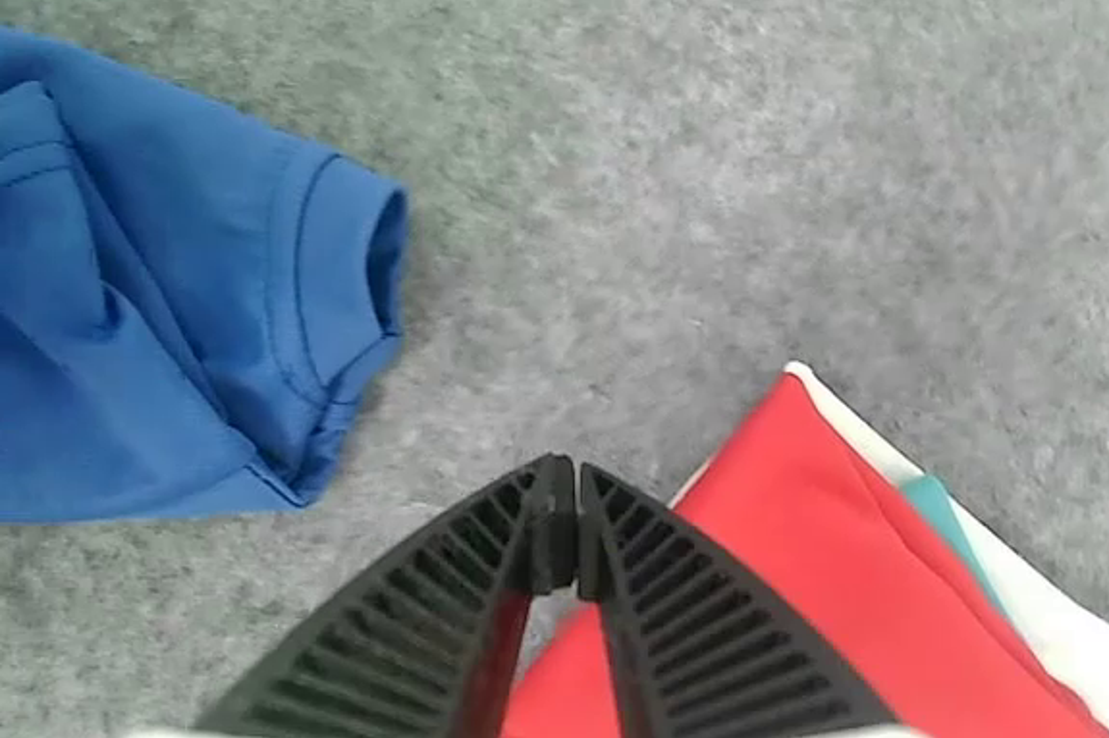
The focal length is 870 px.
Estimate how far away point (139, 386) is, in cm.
20.4
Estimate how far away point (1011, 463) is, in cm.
28.2
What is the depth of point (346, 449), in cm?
23.8
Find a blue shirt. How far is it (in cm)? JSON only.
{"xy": [199, 259], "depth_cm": 20.9}
